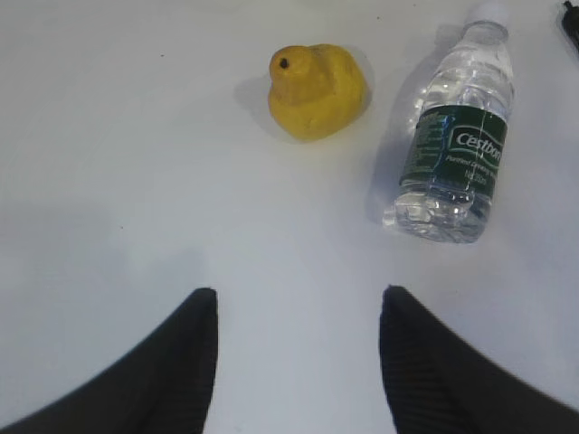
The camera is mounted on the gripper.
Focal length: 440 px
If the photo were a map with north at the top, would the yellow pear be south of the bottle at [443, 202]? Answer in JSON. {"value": "no"}
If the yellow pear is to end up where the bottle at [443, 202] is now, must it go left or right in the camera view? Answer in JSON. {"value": "right"}
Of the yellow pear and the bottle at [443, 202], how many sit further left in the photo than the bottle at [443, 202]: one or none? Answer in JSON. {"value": "one"}
